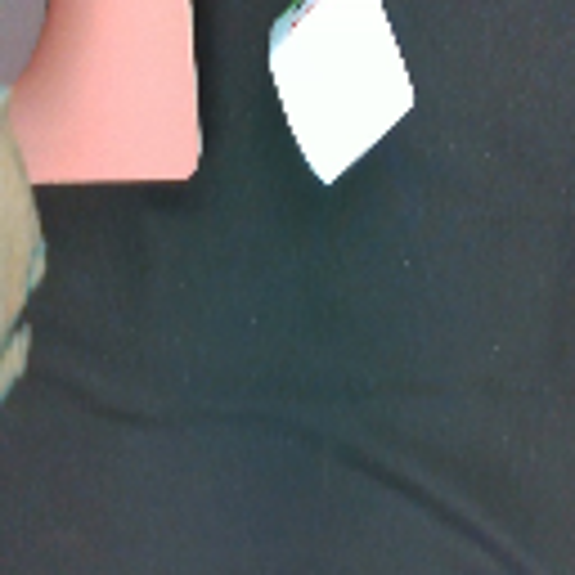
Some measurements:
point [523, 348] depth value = 33.1 cm
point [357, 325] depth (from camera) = 32.2 cm
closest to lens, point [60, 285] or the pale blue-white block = the pale blue-white block
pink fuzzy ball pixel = not found
